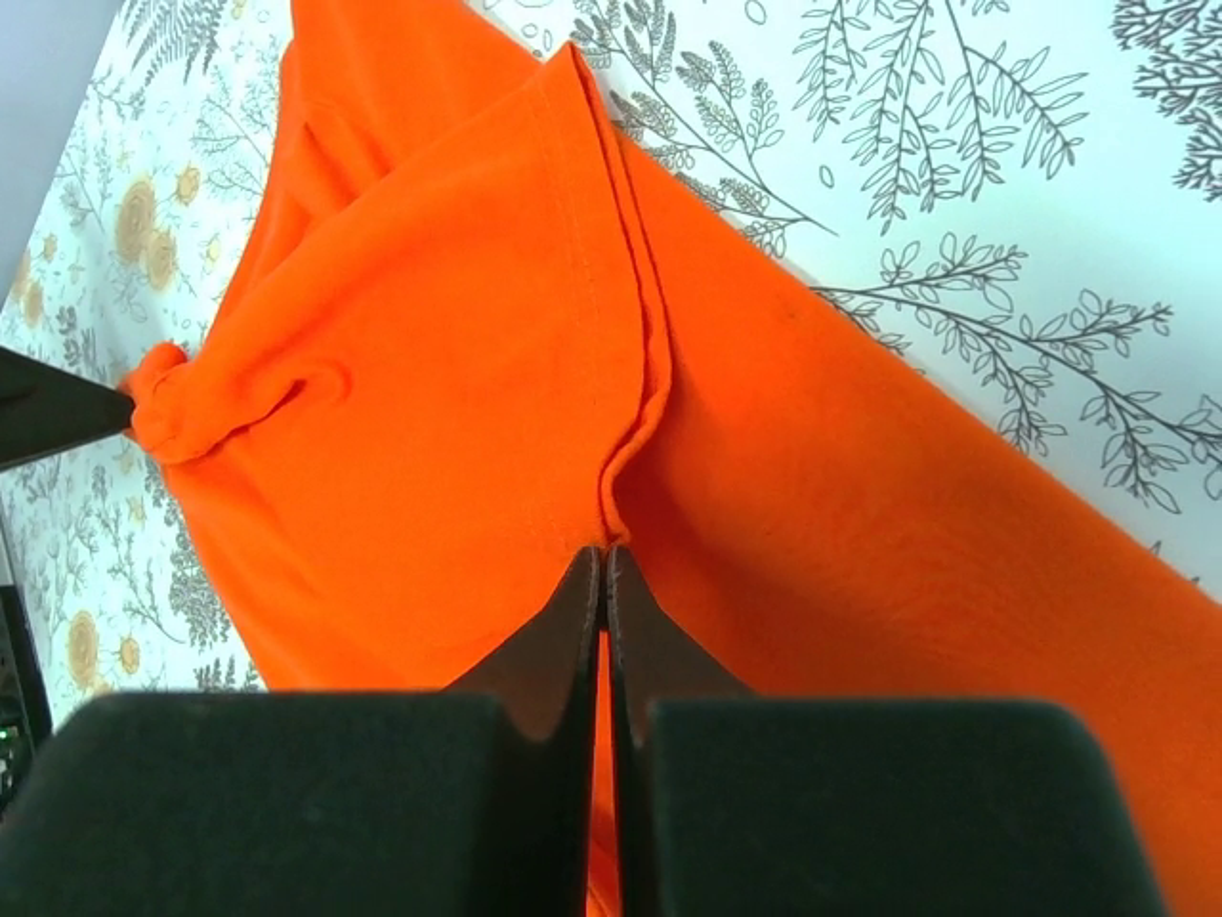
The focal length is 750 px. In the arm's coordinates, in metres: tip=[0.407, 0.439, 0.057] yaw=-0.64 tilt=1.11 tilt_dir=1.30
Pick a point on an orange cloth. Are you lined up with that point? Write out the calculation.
Orange cloth: at (493, 354)
Where the gripper would land if it went straight down: (669, 562)
Error right in the picture ≈ -0.054 m
Error up in the picture ≈ 0.056 m
Picture right, in the arm's axes = (cos(yaw), sin(yaw)) = (cos(-0.64), sin(-0.64)) = (0.802, -0.597)
Picture up, in the arm's axes = (-sin(yaw), cos(yaw)) = (0.597, 0.802)
Move = error right × picture right + error up × picture up = -0.054 × (0.802, -0.597) + 0.056 × (0.597, 0.802) = (-0.010, 0.077) m
New position = tip + move = (0.407, 0.439) + (-0.010, 0.077) = (0.397, 0.516) m
Distance to move = √((-0.010)² + 0.077²) = 0.078 m
Lined up (within 0.02 m)? 0.078 ≥ 0.02, so no
